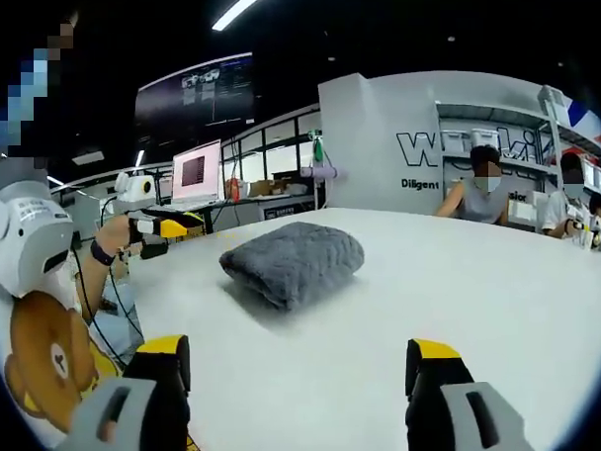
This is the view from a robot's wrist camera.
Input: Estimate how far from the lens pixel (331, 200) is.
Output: In camera coordinates, pixel (331, 200) has a depth of 325.9 centimetres.
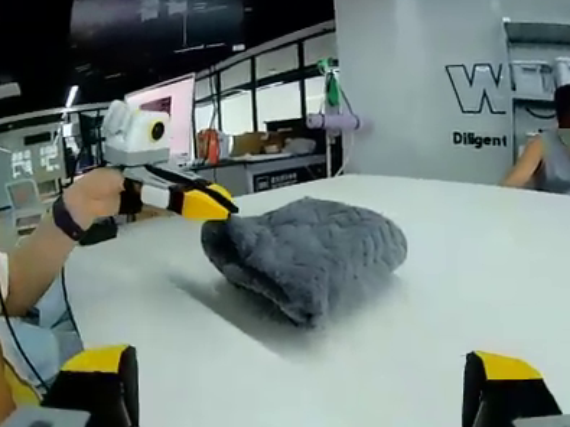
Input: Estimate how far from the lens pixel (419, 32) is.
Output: In camera coordinates, pixel (419, 32) has a depth of 252.0 centimetres.
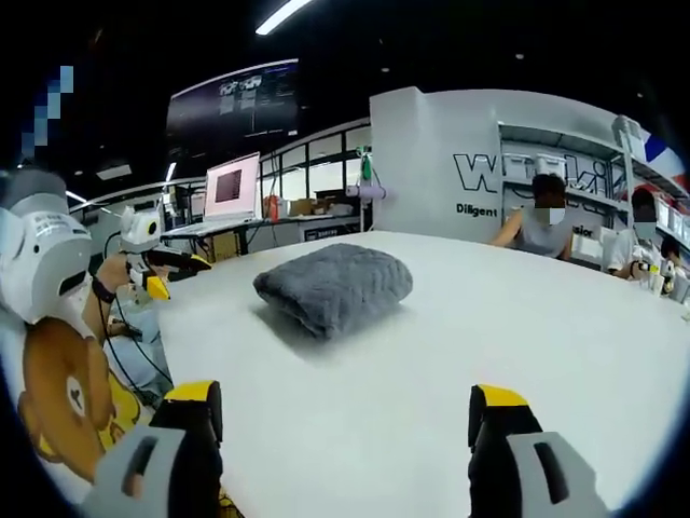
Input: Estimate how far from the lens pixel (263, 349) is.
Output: In camera coordinates, pixel (263, 349) has a depth of 27.0 centimetres.
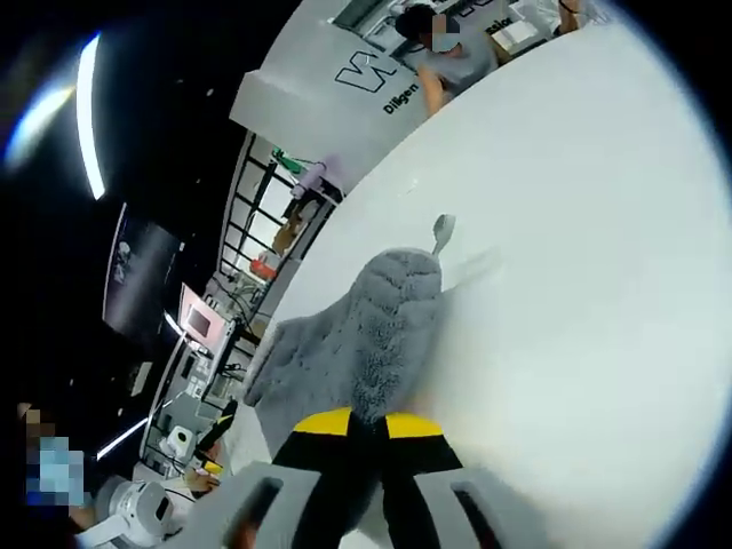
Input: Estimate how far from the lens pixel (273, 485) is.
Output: In camera coordinates, pixel (273, 485) has a depth of 4.9 centimetres.
